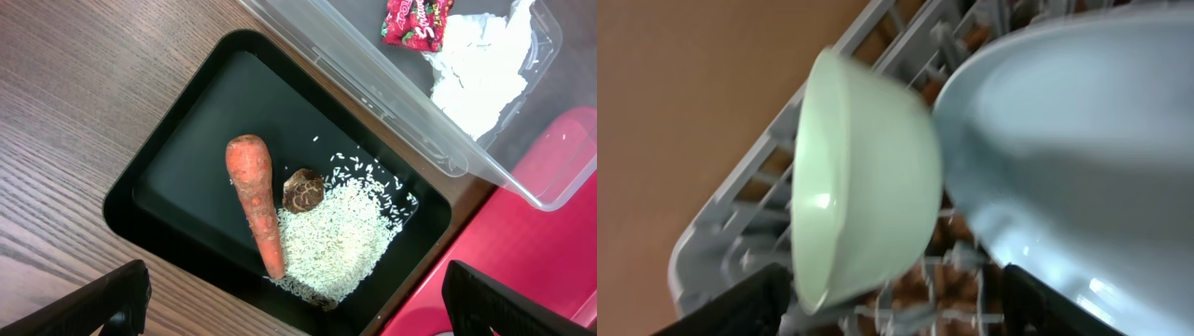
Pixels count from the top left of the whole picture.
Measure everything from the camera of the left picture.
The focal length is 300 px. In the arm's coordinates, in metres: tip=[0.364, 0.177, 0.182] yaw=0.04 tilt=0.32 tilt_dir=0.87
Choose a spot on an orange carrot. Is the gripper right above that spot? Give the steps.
Orange carrot: pixel (254, 202)
Where the gripper would land: (256, 169)
Gap right in the image ~ -0.001 m
Gap up in the image ~ -0.032 m
Image right, in the arm's axes = (cos(yaw), sin(yaw)) = (cos(0.04), sin(0.04)) = (0.999, 0.040)
Image up, in the arm's axes = (-sin(yaw), cos(yaw)) = (-0.040, 0.999)
Move = gap right * image right + gap up * image up = -0.001 * (0.999, 0.040) + (-0.032) * (-0.040, 0.999) = (0.000, -0.032) m
New position = tip + move = (0.364, 0.177) + (0.000, -0.032) = (0.364, 0.145) m
Distance to move = sqrt(0.000**2 + (-0.032)**2) = 0.032 m
Lined up (within 0.02 m)? 0.032 >= 0.02, so no
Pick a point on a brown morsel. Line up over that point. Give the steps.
Brown morsel: pixel (302, 190)
Where the gripper would land: (256, 169)
Gap right in the image ~ 0.042 m
Gap up in the image ~ -0.026 m
Image right, in the arm's axes = (cos(yaw), sin(yaw)) = (cos(0.04), sin(0.04)) = (0.999, 0.040)
Image up, in the arm's axes = (-sin(yaw), cos(yaw)) = (-0.040, 0.999)
Move = gap right * image right + gap up * image up = 0.042 * (0.999, 0.040) + (-0.026) * (-0.040, 0.999) = (0.043, -0.024) m
New position = tip + move = (0.364, 0.177) + (0.043, -0.024) = (0.407, 0.153) m
Distance to move = sqrt(0.043**2 + (-0.024)**2) = 0.049 m
Lined up to begin with (within 0.02 m)? 0.049 >= 0.02, so no
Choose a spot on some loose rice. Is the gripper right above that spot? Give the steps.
Loose rice: pixel (340, 229)
Where the gripper would land: (256, 169)
Gap right in the image ~ 0.089 m
Gap up in the image ~ -0.077 m
Image right, in the arm's axes = (cos(yaw), sin(yaw)) = (cos(0.04), sin(0.04)) = (0.999, 0.040)
Image up, in the arm's axes = (-sin(yaw), cos(yaw)) = (-0.040, 0.999)
Move = gap right * image right + gap up * image up = 0.089 * (0.999, 0.040) + (-0.077) * (-0.040, 0.999) = (0.092, -0.073) m
New position = tip + move = (0.364, 0.177) + (0.092, -0.073) = (0.456, 0.104) m
Distance to move = sqrt(0.092**2 + (-0.073)**2) = 0.117 m
Lined up (within 0.02 m)? 0.117 >= 0.02, so no
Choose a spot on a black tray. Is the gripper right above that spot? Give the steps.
Black tray: pixel (177, 177)
Where the gripper would land: (256, 169)
Gap right in the image ~ -0.067 m
Gap up in the image ~ -0.015 m
Image right, in the arm's axes = (cos(yaw), sin(yaw)) = (cos(0.04), sin(0.04)) = (0.999, 0.040)
Image up, in the arm's axes = (-sin(yaw), cos(yaw)) = (-0.040, 0.999)
Move = gap right * image right + gap up * image up = -0.067 * (0.999, 0.040) + (-0.015) * (-0.040, 0.999) = (-0.066, -0.018) m
New position = tip + move = (0.364, 0.177) + (-0.066, -0.018) = (0.298, 0.159) m
Distance to move = sqrt((-0.066)**2 + (-0.018)**2) = 0.068 m
Lined up (within 0.02 m)? 0.068 >= 0.02, so no
